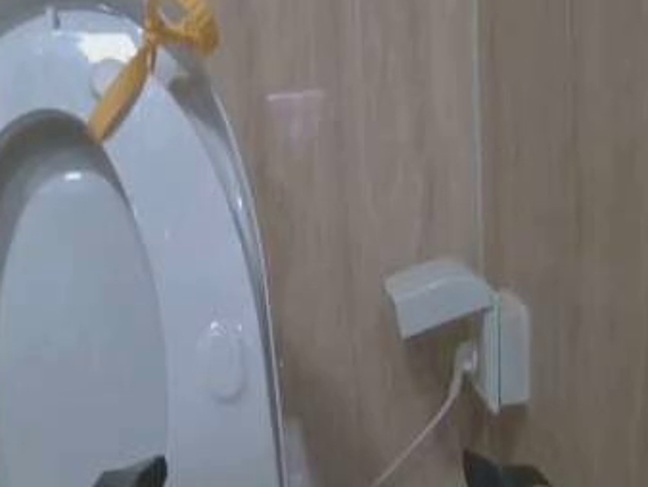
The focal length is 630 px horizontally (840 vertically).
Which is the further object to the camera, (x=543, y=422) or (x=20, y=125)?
(x=543, y=422)

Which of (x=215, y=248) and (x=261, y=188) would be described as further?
(x=261, y=188)

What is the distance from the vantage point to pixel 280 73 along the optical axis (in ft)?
2.639

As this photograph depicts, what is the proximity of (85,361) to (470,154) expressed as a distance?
1.715 ft

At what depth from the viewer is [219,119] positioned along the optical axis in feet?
1.746

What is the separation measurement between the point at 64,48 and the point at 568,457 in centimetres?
55.7

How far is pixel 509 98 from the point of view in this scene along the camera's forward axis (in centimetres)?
72.5

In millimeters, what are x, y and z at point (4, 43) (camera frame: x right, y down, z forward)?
(-278, -130, 527)

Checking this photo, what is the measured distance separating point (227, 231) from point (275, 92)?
1.081 feet

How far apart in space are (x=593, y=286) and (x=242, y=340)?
311 millimetres

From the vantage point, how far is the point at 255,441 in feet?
1.556

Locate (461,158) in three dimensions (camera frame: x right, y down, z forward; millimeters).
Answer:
(177, -83, 824)

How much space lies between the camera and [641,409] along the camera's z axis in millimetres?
491

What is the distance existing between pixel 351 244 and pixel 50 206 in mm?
403

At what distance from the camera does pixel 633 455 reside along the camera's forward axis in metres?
0.507

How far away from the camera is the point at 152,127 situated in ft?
1.699

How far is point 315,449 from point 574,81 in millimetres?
482

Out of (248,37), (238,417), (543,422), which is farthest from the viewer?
(248,37)

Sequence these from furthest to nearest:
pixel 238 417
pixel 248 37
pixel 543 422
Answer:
pixel 248 37
pixel 543 422
pixel 238 417

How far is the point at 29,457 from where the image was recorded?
20.92 inches

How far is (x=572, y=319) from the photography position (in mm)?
599

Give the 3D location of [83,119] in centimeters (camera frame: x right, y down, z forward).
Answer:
(-20.3, -7.8, 51.2)
